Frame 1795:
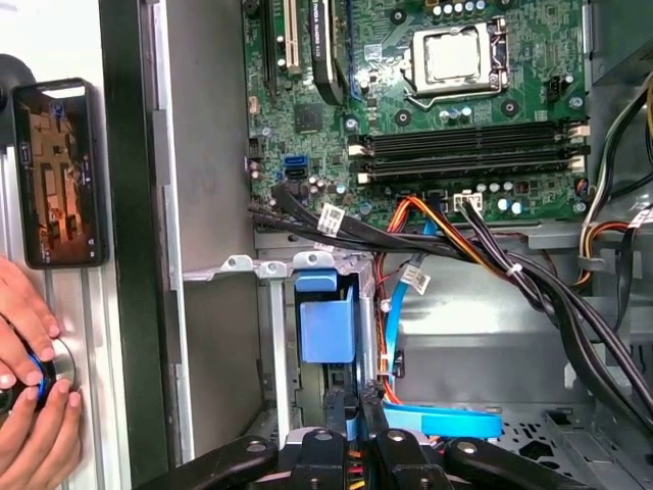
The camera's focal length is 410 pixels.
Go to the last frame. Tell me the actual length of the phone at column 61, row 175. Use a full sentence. Taking its longest dimension, the phone at column 61, row 175 measures about 0.164 m.
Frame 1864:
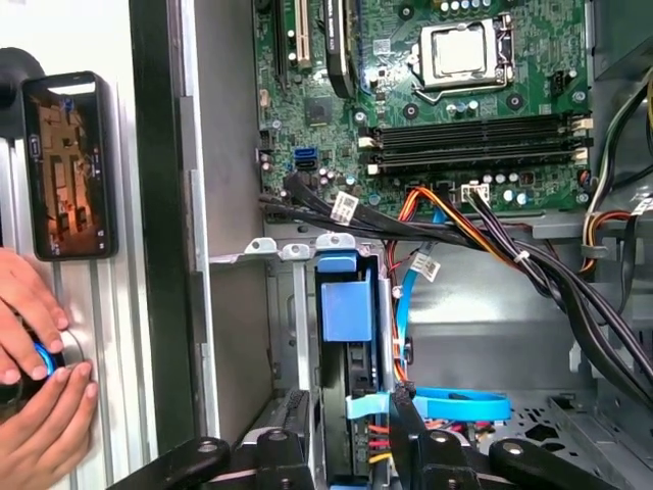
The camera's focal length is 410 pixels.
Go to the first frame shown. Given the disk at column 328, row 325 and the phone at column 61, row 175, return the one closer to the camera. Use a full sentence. In the depth comparison of the disk at column 328, row 325 and the phone at column 61, row 175, the closer one is the disk.
